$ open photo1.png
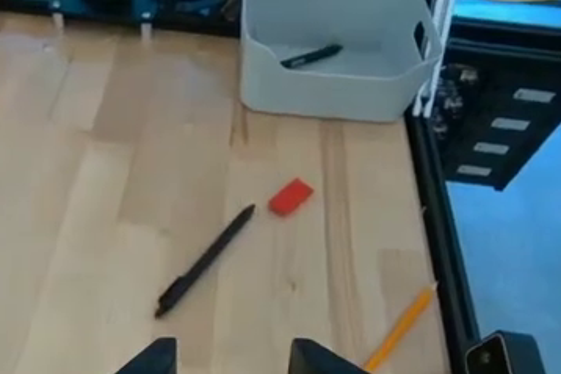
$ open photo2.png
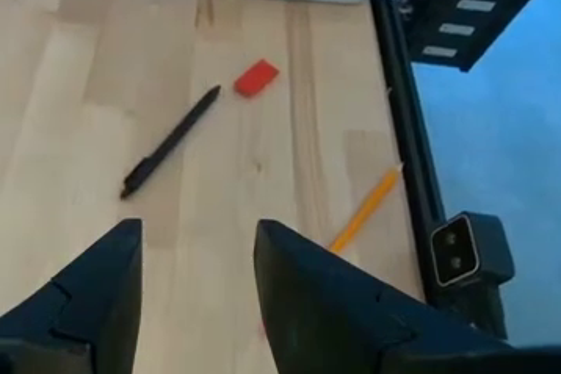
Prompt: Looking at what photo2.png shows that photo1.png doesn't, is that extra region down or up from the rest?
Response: down

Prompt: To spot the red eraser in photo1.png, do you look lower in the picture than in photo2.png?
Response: yes

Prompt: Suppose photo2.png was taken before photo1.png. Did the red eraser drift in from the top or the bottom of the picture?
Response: the top

